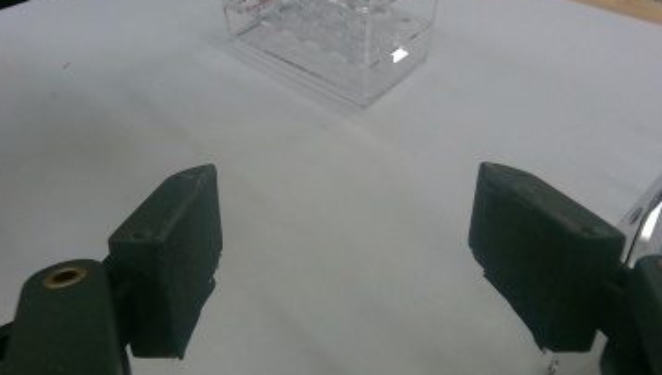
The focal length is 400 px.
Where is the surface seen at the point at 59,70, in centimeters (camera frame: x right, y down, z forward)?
(-22.7, -9.8, 32.6)

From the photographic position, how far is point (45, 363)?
0.050 meters

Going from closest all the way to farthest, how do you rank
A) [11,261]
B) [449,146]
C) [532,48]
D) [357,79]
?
1. [11,261]
2. [449,146]
3. [357,79]
4. [532,48]

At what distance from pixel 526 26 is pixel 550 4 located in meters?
0.052

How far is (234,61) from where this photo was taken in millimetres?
331

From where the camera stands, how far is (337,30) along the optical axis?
266mm

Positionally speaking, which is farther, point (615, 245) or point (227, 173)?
point (227, 173)

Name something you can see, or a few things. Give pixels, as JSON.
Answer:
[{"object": "clear rack", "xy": [333, 30]}]

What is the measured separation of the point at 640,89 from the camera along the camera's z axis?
0.978ft

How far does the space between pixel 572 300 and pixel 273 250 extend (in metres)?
0.156

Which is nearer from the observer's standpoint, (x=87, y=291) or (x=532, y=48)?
(x=87, y=291)

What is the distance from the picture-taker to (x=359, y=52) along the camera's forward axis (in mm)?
267

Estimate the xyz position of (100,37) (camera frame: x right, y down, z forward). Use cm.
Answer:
(-21.1, -13.7, 35.9)

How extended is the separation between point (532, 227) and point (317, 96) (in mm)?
236

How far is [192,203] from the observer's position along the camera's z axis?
3.22 inches

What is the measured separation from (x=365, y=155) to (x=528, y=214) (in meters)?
0.177

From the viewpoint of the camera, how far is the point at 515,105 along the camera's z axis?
0.943 feet

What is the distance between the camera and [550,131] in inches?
10.62
